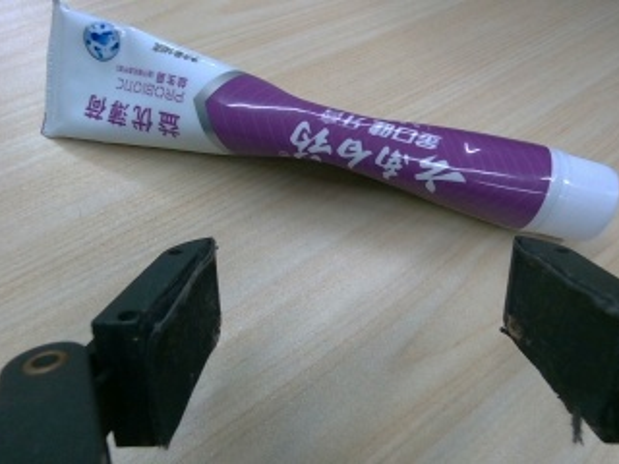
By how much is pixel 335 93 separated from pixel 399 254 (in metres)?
0.079

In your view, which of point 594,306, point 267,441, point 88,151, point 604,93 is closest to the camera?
point 594,306

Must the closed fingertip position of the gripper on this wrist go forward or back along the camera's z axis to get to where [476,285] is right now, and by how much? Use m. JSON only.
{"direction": "forward", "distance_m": 0.024}

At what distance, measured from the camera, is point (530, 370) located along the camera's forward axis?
0.123 metres

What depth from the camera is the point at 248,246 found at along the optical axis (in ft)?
0.460

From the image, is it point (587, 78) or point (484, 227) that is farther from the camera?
point (587, 78)

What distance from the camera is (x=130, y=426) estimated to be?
0.069 meters

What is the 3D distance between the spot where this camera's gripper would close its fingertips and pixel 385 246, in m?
0.032

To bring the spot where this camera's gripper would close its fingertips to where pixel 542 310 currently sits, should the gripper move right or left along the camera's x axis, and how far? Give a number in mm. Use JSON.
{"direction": "right", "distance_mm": 30}

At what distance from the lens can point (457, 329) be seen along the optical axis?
0.423 ft

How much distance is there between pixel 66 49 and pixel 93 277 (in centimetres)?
8.0

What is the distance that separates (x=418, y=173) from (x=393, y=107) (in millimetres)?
60

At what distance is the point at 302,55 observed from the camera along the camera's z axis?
0.628 feet

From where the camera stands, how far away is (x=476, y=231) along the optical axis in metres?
0.148

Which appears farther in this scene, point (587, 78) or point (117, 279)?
point (587, 78)

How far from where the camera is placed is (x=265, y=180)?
154 millimetres

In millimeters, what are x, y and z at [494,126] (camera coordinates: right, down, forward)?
(79, -45, 176)

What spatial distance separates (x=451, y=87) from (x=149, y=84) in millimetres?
126

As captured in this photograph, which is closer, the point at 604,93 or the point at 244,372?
the point at 244,372

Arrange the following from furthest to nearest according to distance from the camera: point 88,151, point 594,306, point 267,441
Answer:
1. point 88,151
2. point 267,441
3. point 594,306

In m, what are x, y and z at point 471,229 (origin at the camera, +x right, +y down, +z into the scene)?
(0.058, -0.001, 0.148)

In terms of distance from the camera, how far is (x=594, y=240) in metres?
0.148

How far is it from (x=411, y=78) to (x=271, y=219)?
98 mm

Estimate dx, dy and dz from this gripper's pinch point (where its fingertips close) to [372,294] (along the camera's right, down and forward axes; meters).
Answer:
(0.005, 0.013, 0.021)

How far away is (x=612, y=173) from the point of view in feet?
0.423

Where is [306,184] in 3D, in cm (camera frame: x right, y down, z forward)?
(-0.1, -1.7, 15.4)

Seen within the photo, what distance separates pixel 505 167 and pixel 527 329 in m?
0.060
